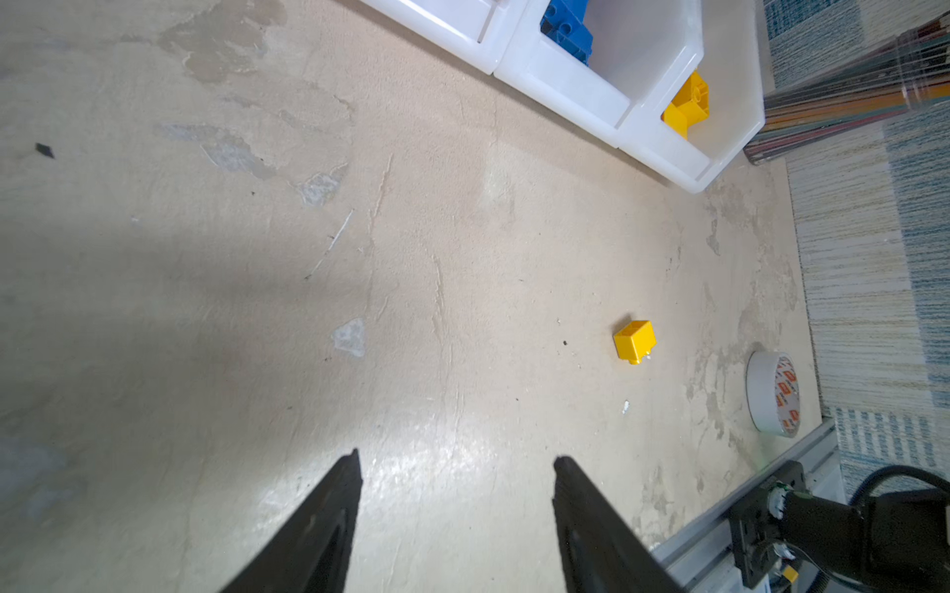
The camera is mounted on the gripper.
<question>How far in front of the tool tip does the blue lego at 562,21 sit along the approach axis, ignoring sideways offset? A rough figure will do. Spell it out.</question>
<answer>Twenty-two centimetres.</answer>
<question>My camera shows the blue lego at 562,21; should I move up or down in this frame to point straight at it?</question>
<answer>Up.</answer>
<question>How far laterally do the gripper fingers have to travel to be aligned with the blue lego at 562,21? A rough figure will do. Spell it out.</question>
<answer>Right: eight centimetres.</answer>
